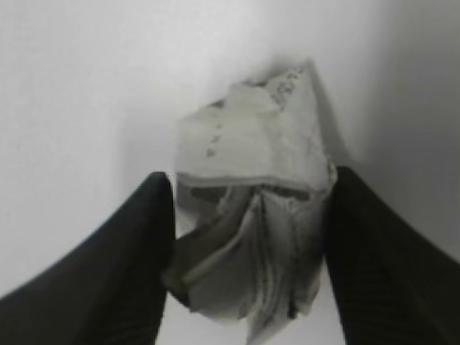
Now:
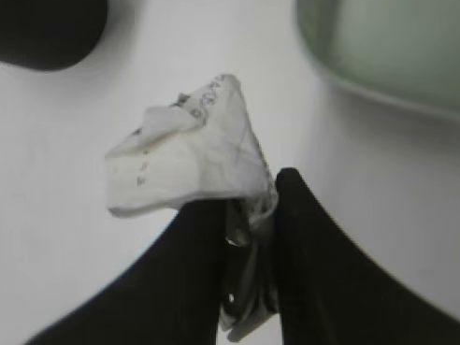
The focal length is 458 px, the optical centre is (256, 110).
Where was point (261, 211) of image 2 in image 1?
moved
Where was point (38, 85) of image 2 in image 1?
out of view
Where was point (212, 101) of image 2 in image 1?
moved
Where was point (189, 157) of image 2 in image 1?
moved
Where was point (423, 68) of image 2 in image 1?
out of view
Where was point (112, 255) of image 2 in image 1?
out of view
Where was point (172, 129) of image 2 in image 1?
moved
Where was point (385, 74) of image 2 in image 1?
out of view
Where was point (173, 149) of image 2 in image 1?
moved
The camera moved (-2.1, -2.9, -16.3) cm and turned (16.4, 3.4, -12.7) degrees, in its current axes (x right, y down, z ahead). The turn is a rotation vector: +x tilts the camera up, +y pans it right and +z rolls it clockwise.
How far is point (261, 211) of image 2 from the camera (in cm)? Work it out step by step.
Same point in image 1: it moved, so can't triangulate
Depth ≈ 10.0 cm
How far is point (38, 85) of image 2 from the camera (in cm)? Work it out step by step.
Same point in image 1: out of view, so can't triangulate
Depth ≈ 28.9 cm
